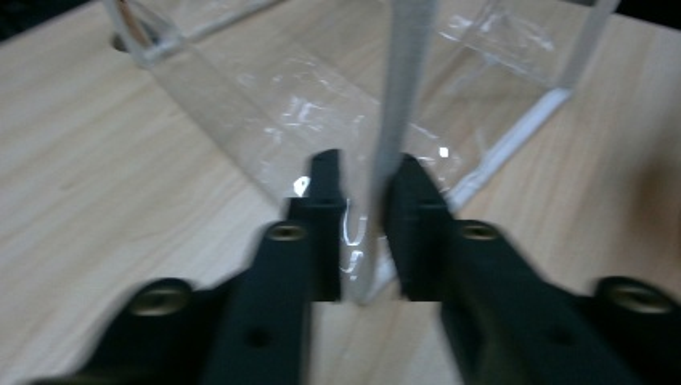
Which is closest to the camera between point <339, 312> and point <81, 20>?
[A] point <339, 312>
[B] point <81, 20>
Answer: A
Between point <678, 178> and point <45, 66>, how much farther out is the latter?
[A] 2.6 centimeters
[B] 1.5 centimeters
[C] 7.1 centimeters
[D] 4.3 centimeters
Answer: C
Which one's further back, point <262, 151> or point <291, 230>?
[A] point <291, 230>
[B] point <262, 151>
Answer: B
